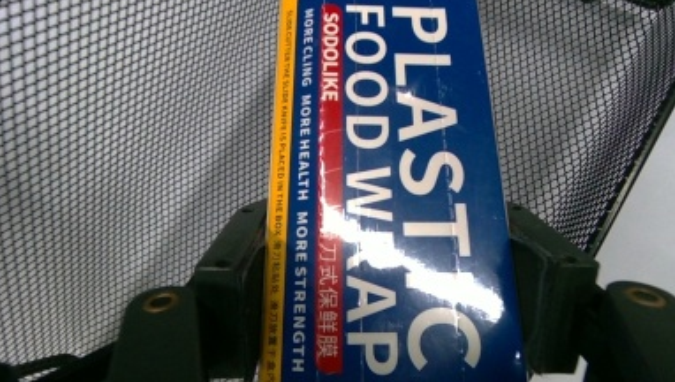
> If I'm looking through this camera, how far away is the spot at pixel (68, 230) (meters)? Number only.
0.223
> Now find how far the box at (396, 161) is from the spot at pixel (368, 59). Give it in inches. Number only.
1.0
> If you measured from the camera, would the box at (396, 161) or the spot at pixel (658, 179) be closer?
box at (396, 161)
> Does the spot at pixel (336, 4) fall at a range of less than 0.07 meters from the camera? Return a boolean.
False
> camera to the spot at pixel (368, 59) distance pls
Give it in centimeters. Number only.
8.9
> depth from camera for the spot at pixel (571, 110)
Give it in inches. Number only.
7.3
